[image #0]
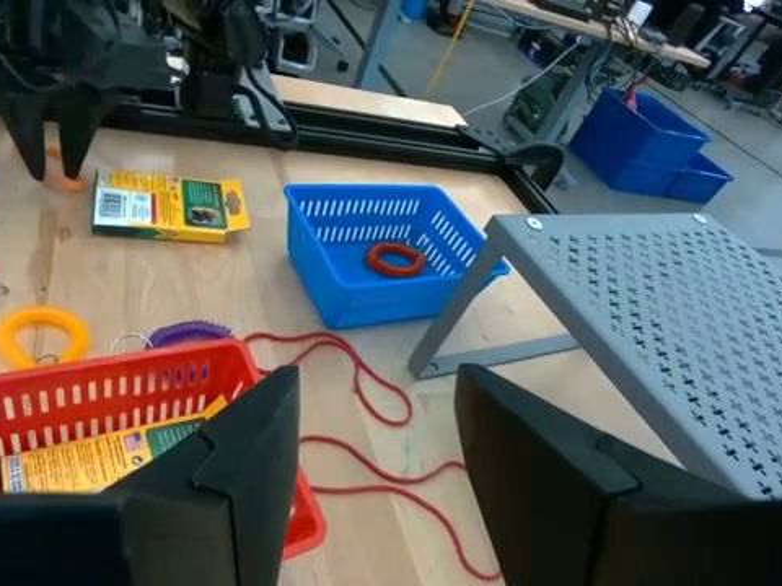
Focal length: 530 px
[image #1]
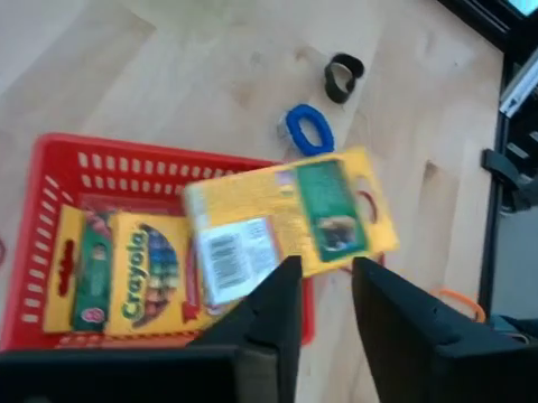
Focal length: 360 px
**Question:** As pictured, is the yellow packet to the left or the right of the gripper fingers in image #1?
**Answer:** left

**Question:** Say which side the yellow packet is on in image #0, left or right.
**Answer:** left

